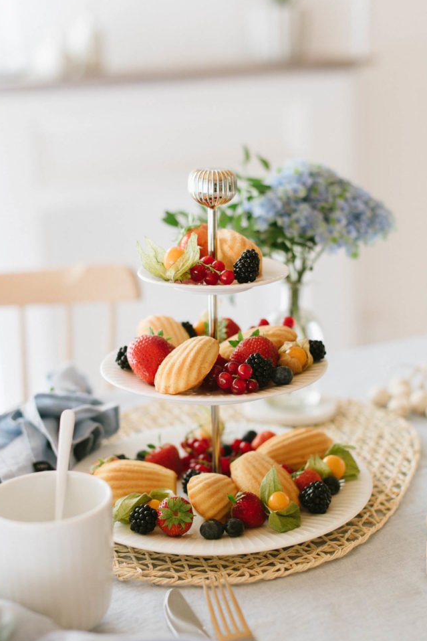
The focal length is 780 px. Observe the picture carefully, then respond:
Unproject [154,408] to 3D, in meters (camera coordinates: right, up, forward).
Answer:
(-0.10, -0.15, 1.37)

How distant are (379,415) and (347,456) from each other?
0.96 feet

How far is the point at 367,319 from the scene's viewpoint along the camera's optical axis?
3.64 meters

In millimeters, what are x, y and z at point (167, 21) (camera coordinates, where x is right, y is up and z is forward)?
(-179, 1163, 3044)

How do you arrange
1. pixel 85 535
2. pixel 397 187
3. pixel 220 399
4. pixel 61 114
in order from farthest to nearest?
pixel 397 187 > pixel 61 114 > pixel 220 399 > pixel 85 535

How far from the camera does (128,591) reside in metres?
0.84

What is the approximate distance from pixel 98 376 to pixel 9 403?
1.22ft

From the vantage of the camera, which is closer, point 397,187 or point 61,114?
point 61,114

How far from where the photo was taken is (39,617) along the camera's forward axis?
68 centimetres

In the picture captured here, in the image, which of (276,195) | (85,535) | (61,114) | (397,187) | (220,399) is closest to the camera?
(85,535)

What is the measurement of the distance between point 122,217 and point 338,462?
7.04ft

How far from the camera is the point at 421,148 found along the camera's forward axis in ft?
11.1

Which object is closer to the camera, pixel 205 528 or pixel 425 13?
pixel 205 528

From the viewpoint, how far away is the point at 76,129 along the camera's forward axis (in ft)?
9.36

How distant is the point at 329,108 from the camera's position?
3066 millimetres

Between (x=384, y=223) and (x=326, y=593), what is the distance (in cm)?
72

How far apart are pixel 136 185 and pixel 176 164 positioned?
0.18 m

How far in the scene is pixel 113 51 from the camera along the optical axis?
3031 mm

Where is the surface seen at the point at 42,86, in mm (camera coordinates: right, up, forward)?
(-596, 814, 2726)

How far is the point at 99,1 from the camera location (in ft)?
9.79

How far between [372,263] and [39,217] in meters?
1.50

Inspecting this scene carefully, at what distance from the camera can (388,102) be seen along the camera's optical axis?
3.31 meters

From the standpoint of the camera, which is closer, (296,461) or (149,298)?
(296,461)
